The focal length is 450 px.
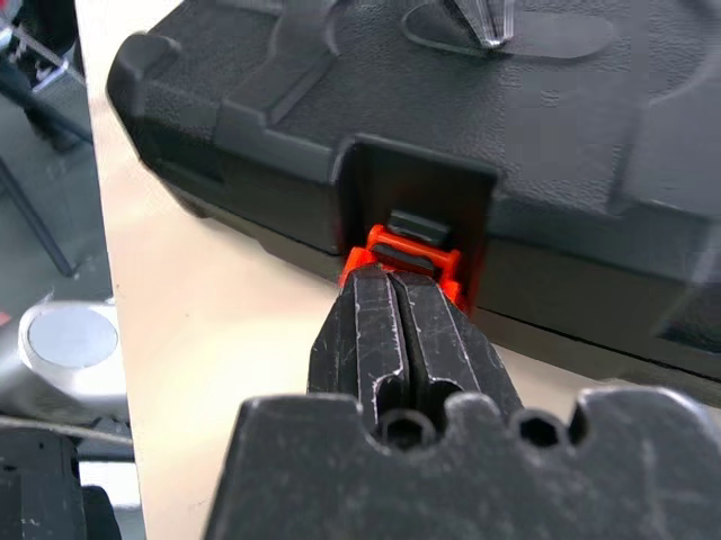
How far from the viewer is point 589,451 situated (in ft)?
0.127

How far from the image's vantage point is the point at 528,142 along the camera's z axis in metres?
0.098

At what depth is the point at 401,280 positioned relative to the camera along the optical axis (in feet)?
0.316

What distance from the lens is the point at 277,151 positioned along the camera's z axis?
0.375 ft

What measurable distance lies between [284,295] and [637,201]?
0.115 m

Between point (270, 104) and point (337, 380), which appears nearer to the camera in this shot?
point (337, 380)

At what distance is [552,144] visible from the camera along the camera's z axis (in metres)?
0.097

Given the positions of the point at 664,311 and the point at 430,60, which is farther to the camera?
the point at 430,60

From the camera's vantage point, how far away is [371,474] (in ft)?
0.123

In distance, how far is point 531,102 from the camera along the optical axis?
0.105 metres

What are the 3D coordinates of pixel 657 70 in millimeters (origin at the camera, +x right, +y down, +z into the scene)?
(71, -47, 106)

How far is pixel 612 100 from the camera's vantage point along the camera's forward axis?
10.2 centimetres

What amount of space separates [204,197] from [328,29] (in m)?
0.066

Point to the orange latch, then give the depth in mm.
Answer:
[402, 254], 113 mm

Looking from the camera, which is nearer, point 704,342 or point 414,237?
point 704,342

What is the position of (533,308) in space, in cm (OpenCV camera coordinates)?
(4.0, 1.0, 10.3)

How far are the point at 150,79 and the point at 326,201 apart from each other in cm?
7.4

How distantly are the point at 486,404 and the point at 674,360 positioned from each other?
7.2 cm
